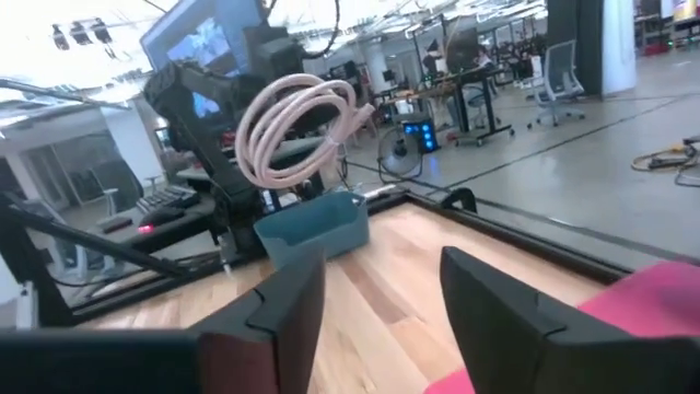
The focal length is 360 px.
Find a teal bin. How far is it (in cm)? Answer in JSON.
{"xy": [324, 223], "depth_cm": 74.3}
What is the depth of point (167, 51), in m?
1.134
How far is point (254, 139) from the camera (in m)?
0.387
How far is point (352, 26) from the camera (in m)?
4.754
